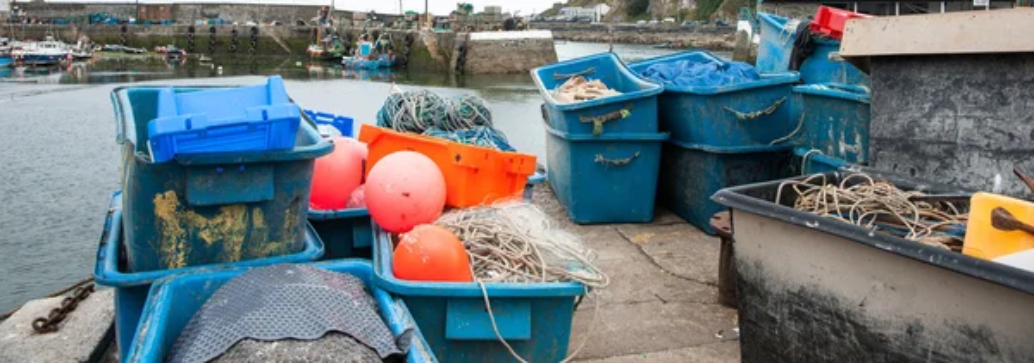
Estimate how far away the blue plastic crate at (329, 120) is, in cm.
535.5
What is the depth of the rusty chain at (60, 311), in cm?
475.0
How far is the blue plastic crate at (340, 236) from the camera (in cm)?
384.0
